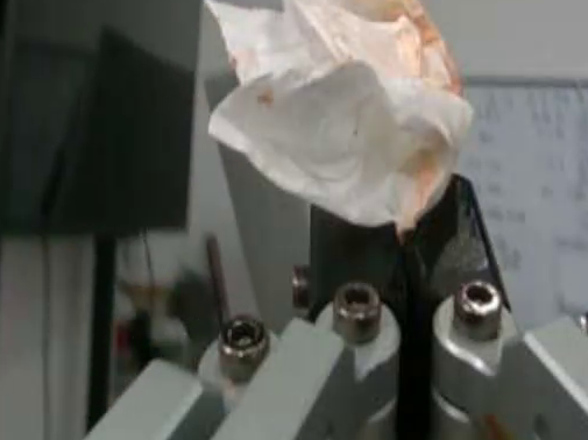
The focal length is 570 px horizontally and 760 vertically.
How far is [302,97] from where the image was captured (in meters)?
0.114

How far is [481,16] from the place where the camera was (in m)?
2.619

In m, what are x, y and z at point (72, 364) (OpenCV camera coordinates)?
(-0.484, 0.236, 1.305)

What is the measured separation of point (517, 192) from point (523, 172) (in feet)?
0.251

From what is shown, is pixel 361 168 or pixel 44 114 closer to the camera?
pixel 361 168

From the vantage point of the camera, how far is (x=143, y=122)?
110.0 cm

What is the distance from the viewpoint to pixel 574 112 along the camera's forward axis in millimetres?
2614

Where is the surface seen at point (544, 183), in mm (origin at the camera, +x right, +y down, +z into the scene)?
(1207, -133, 2650)

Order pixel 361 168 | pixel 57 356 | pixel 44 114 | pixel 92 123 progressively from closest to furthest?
pixel 361 168
pixel 44 114
pixel 92 123
pixel 57 356

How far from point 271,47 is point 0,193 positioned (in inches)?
22.62

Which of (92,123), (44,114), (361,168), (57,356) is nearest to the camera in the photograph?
(361,168)

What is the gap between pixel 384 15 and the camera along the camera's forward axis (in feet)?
0.413

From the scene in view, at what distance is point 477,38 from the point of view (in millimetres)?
2624

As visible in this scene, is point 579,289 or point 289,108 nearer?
point 289,108

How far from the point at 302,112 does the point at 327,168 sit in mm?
10

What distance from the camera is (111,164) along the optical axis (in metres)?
0.933

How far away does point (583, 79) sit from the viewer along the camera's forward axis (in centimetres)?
256.6

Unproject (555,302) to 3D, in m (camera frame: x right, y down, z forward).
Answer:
(1.263, 0.295, 2.676)

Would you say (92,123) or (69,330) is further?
(69,330)

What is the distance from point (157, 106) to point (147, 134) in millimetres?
77

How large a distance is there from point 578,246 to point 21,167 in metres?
2.624

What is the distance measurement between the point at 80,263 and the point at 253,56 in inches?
50.17

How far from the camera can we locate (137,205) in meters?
1.092
